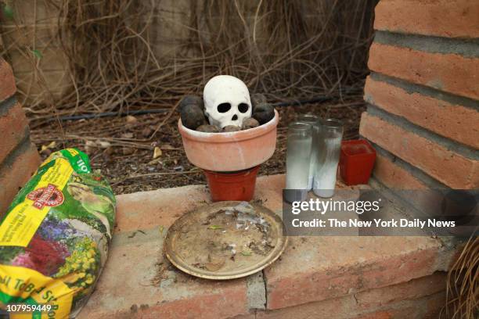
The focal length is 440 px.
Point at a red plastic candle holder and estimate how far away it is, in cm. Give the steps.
Pixel: (356, 161)
Opposite edges: (354, 184), (359, 139)
Size in the image = sqrt((359 - 354)^2 + (184 - 139)^2) = 45 px
Real size: about 13.4 cm
Distance = focal length * real size / size in the image = 440 * 13.4 / 45 = 131.0 cm
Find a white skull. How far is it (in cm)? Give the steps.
Pixel: (226, 101)
Opposite edges: (216, 76), (238, 126)
Size in the image = sqrt((238 - 216)^2 + (126 - 76)^2) = 55 px
Real size: about 13.8 cm
Distance = focal length * real size / size in the image = 440 * 13.8 / 55 = 110.4 cm
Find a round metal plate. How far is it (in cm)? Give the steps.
Pixel: (225, 242)
Opposite edges: (165, 245), (286, 238)
Size in the image = sqrt((286 - 165)^2 + (245 - 238)^2) = 121 px
Real size: about 28.4 cm
Distance = focal length * real size / size in the image = 440 * 28.4 / 121 = 103.3 cm
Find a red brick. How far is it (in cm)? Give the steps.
Pixel: (344, 267)
Opposite edges: (266, 280), (437, 250)
Size in the image = sqrt((437 - 266)^2 + (280 - 250)^2) = 174 px
Real size: about 40.7 cm
Distance = focal length * real size / size in the image = 440 * 40.7 / 174 = 102.9 cm
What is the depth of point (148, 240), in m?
1.098
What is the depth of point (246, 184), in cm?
117.2
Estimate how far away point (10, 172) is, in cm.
111.4
